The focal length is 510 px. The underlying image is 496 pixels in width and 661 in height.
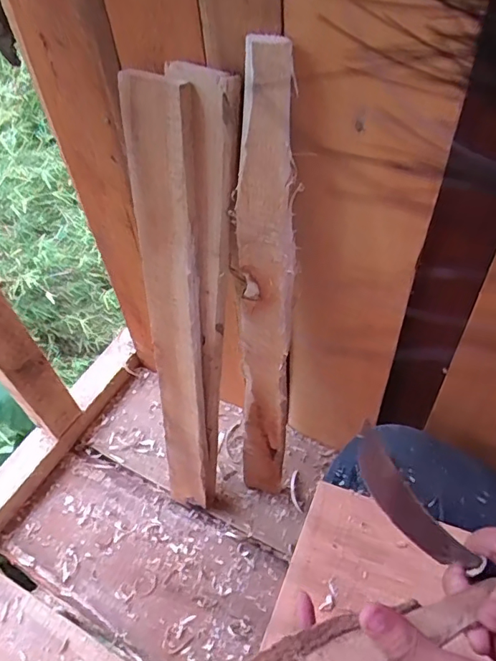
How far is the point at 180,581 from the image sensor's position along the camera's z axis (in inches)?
24.24

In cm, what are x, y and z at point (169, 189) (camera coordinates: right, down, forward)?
(-6.4, -11.4, 41.3)

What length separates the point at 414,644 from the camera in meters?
0.256

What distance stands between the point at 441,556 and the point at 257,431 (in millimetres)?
305

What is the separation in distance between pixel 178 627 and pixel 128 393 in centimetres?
33.3

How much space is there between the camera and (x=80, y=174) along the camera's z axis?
54.1cm

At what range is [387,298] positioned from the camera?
47.6 cm

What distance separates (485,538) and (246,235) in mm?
281

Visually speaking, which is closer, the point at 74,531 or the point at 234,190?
the point at 234,190

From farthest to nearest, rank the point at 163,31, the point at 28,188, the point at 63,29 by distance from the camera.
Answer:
the point at 28,188, the point at 63,29, the point at 163,31

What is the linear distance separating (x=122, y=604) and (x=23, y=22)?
2.009 feet

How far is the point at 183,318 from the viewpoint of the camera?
0.483m

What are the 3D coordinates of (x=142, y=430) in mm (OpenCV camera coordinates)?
(-153, 146, 742)

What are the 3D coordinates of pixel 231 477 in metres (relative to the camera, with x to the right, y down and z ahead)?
(-0.023, 0.200, 0.690)

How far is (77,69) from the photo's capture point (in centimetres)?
43.8

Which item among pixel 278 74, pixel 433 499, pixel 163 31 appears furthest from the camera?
pixel 433 499

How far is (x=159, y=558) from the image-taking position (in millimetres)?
633

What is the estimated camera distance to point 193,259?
44.7cm

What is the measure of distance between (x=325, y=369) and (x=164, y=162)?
305mm

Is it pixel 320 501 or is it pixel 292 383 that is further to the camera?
pixel 292 383

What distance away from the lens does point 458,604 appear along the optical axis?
0.283 metres

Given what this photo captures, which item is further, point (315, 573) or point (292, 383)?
point (292, 383)
